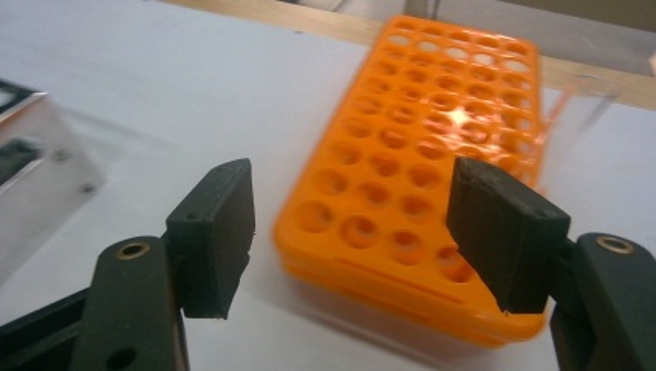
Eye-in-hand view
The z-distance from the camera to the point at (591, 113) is 0.296 m.
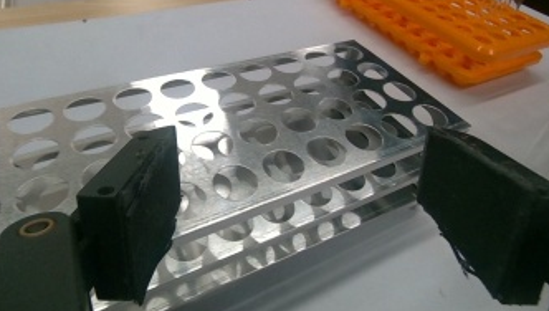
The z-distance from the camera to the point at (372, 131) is 0.183 m.
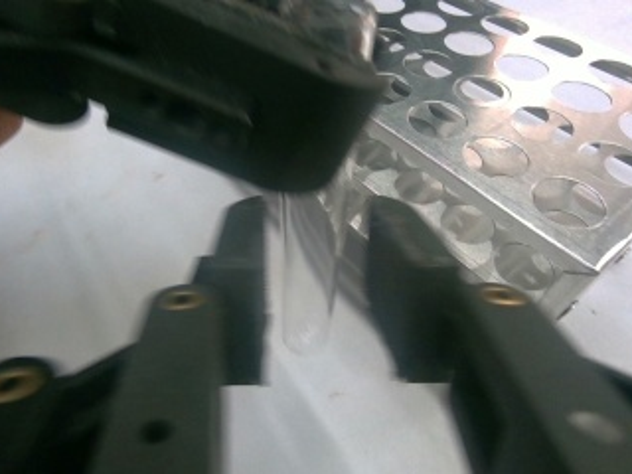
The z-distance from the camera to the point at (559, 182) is 0.125 m.
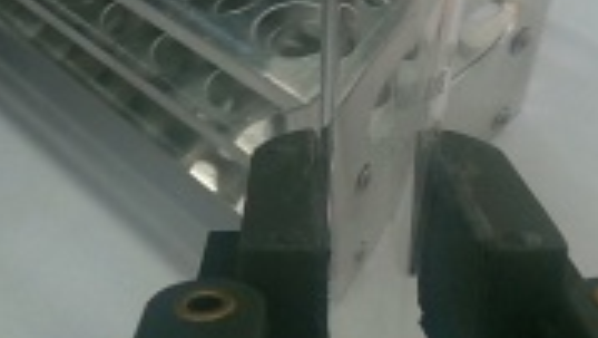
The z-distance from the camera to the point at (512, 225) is 0.074 m.
